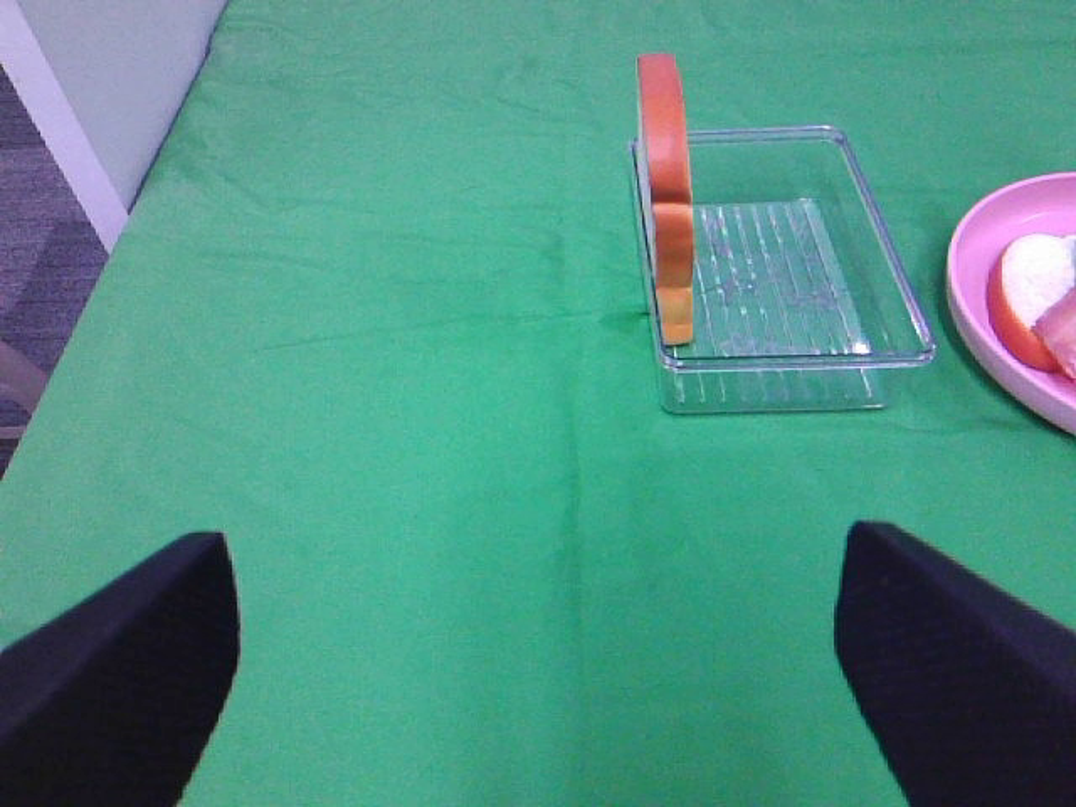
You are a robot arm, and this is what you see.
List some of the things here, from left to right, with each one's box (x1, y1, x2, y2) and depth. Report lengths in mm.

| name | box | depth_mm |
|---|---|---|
| red and white object | [637, 54, 694, 345] | 396 |
| pink bowl | [947, 173, 1076, 434] | 512 |
| red and white object | [987, 234, 1076, 372] | 473 |

